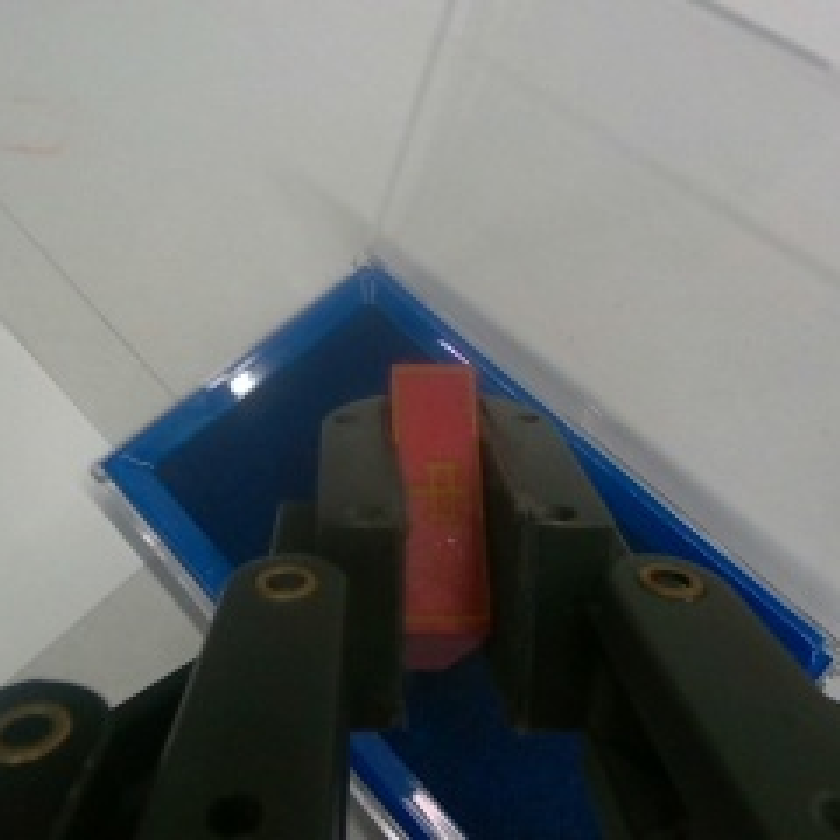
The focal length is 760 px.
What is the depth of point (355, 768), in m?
0.139
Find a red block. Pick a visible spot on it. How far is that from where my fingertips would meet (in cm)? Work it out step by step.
Where the fingertips would meet: pixel (422, 463), depth ~ 11.2 cm
Red block: pixel (432, 390), depth ~ 10.3 cm
Forward = object depth - fingertip depth = 10.3 - 11.2 = -0.9 cm
Right of the fingertips ~ 0.1 cm
Down from the fingertips ~ -1.0 cm
Distance = sqrt(forward**2 + right**2 + down**2) = sqrt((-0.9)**2 + 0.1**2 + (-1.0)**2) = 1.3 cm
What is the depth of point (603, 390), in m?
0.192
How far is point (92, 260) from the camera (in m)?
0.218
